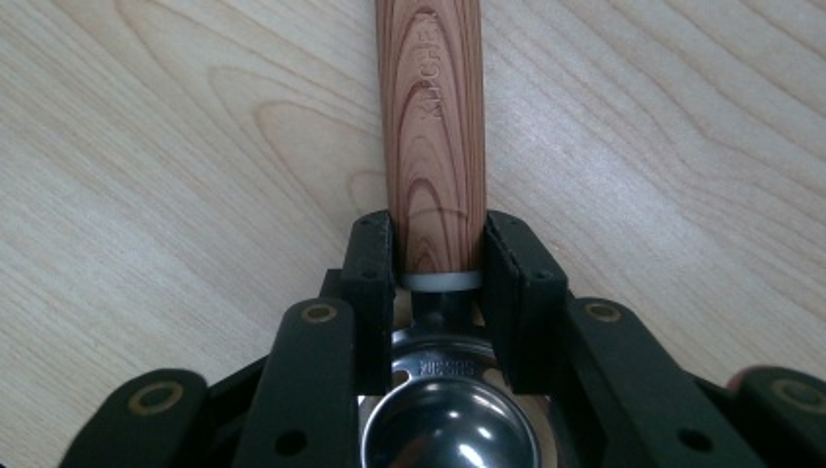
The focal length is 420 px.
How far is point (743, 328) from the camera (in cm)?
11.0
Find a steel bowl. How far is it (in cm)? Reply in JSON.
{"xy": [449, 418], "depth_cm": 8.4}
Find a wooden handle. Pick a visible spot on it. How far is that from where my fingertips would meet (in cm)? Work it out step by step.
Where the fingertips would meet: at (444, 266), depth ≈ 11.2 cm
Wooden handle: at (429, 127), depth ≈ 8.5 cm
Ahead = object depth − fingertip depth = 8.5 − 11.2 = -2.7 cm
Right of the fingertips ≈ -0.5 cm
Down from the fingertips ≈ -3.0 cm
Straight-line distance = √(ahead² + right² + down²) = √((-2.7)² + (-0.5)² + (-3.0)²) = 4.1 cm
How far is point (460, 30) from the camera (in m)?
0.08
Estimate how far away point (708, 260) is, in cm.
10.8
